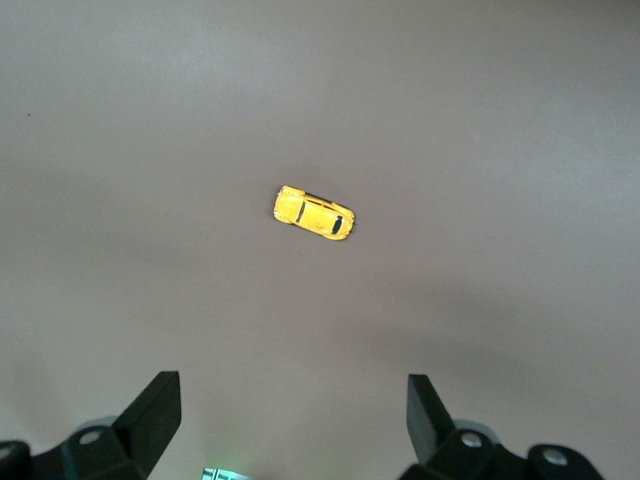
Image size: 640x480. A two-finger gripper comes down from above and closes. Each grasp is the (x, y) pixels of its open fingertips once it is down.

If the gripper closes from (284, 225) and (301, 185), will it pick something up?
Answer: Yes

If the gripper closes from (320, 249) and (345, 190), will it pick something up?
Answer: Yes

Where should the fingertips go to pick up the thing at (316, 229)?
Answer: [[307, 235], [323, 191]]

